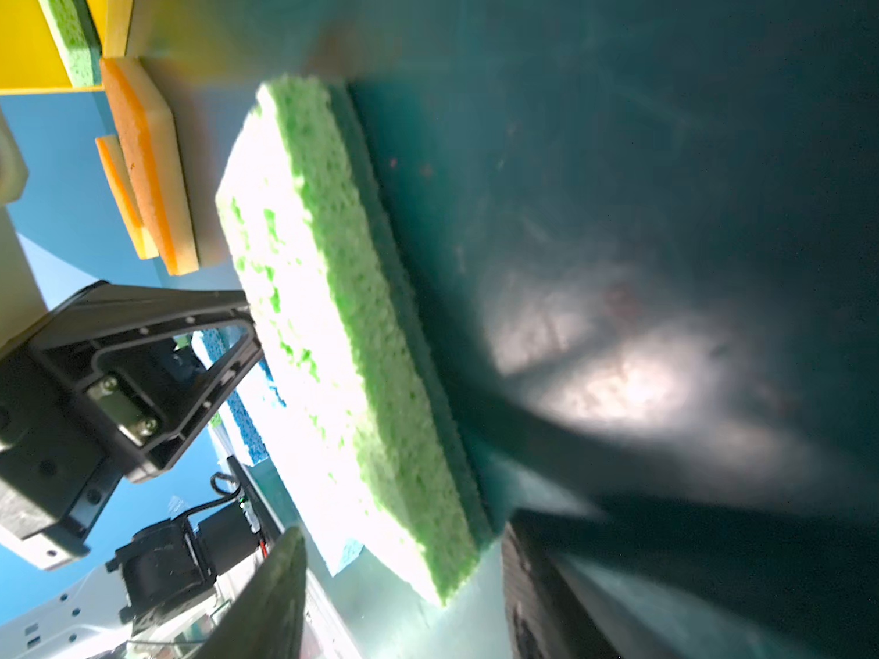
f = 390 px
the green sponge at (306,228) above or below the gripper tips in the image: above
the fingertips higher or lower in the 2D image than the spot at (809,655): higher
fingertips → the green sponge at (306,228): 2.8 in
